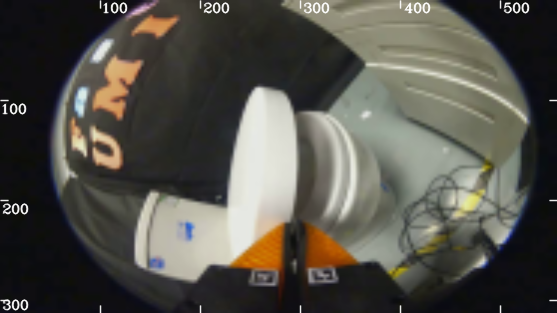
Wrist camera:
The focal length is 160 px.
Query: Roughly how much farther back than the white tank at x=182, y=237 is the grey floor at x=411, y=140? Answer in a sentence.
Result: From the camera, the grey floor at x=411, y=140 is more distant than the white tank at x=182, y=237 by 17.3 cm.
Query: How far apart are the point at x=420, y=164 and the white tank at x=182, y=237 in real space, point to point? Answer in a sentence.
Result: Going straight from the point at x=420, y=164 to the white tank at x=182, y=237 covers 92.6 cm.
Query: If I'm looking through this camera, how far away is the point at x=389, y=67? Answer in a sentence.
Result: From the viewpoint of this photo, the point at x=389, y=67 is 27.7 cm away.
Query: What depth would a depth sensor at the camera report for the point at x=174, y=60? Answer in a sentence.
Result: The depth at the point at x=174, y=60 is 64.4 cm.
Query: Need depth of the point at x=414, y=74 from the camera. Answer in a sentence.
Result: In camera coordinates, the point at x=414, y=74 has a depth of 22.1 cm.
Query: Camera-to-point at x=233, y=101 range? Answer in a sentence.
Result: The point at x=233, y=101 appears at a camera distance of 97.3 cm.
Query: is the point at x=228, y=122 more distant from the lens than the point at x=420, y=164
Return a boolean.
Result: true
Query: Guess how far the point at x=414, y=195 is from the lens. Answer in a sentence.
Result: In this image, the depth of the point at x=414, y=195 is roughly 45.6 cm.
